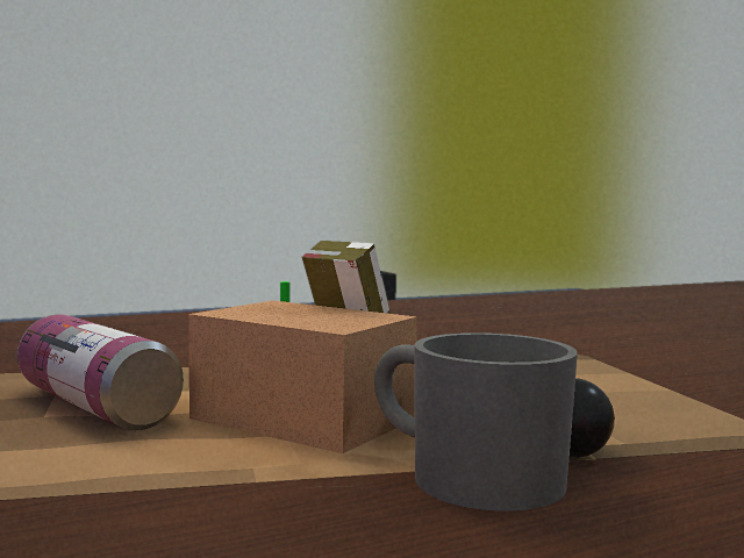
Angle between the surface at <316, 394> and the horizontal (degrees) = 90
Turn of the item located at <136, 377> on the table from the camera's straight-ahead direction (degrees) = 44
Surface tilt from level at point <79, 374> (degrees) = 79
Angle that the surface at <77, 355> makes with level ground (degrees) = 57
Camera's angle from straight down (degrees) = 84
